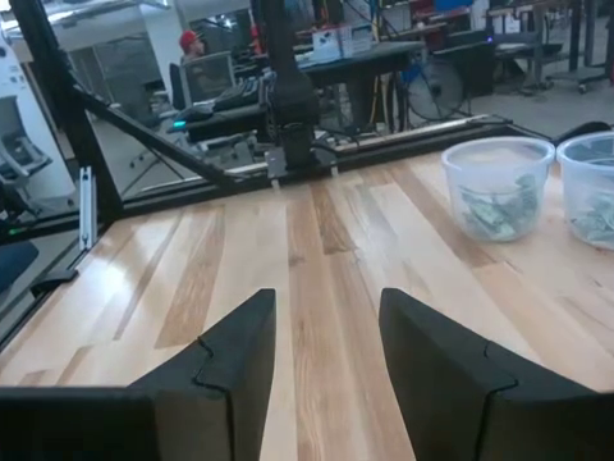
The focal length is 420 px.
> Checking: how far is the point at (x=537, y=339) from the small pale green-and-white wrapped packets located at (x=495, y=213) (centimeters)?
14.8 cm
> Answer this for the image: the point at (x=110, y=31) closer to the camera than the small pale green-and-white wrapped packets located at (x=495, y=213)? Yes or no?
No
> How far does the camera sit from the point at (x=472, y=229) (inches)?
17.7 in
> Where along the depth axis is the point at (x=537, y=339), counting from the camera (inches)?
12.2 in
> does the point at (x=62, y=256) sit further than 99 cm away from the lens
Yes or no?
No
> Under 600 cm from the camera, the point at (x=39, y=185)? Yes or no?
Yes
